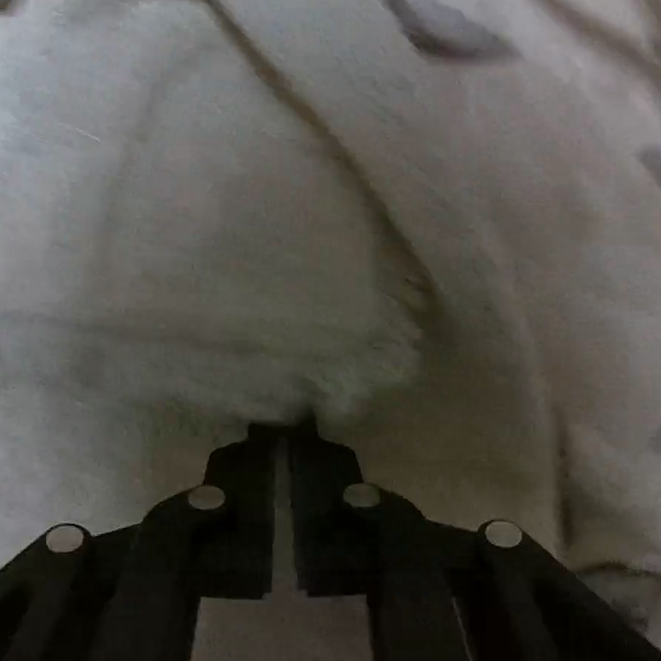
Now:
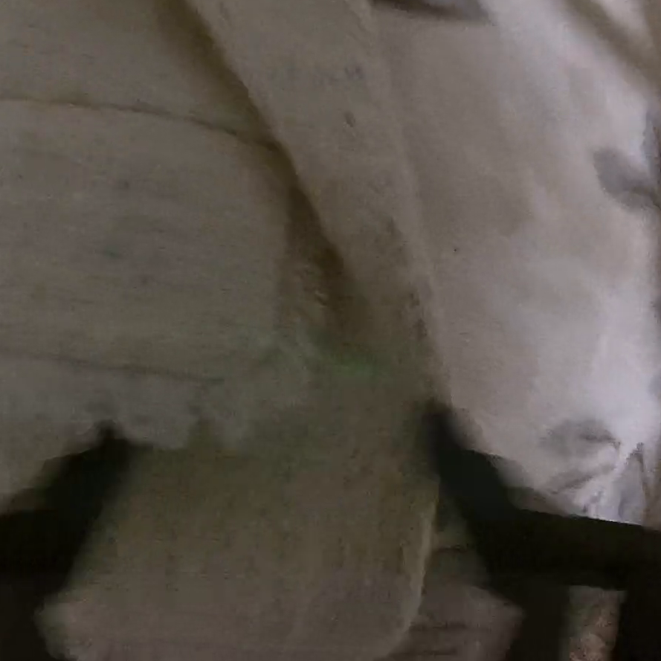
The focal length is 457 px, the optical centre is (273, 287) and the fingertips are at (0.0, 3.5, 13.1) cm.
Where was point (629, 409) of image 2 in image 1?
out of view
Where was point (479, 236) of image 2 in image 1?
[552, 242]
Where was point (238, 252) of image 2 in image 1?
[332, 246]
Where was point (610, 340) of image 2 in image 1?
out of view
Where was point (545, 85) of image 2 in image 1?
[580, 101]
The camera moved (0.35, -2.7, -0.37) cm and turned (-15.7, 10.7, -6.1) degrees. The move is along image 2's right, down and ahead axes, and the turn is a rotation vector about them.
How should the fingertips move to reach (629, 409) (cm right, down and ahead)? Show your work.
Match in image 1: out of view, so can't triangulate
Estimated depth ~ 14.8 cm
Right of the camera ~ 15.4 cm
Down from the camera ~ 5.3 cm
From the fingertips = (right, down, depth) - fingertips = (15.4, 5.3, 14.8) - (0.0, 3.5, 13.1) = (15.4, 1.8, 1.7) cm
Between the fingers? no
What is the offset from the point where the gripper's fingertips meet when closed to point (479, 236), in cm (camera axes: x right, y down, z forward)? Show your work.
Match in image 1: (552, 242)
Lens distortion: large, but it mostly cancels out here
Corrected for the turn = (552, 242) rotated by (15.7, -10.7, 6.1) degrees = (467, 145)
Disparity in y = 145 - 236 = -91 px
Pixels from centre = 145 - 287 = -142 px
Depth = (focal length * move down - pixels from centre * move ahead) / disparity = (457 * (-2.7) - (-142) * (-0.37)) / (-91) = (-1233.9 - 52.54) / (-91) = -1286.44 / (-91) = 14.1 cm
Right of the camera ~ 6.9 cm
Down from the camera ~ -1.7 cm
From the fingertips = (right, down, depth) - fingertips = (6.9, -1.7, 14.1) - (0.0, 3.5, 13.1) = (6.9, -5.2, 1.0) cm
Between the fingers? no
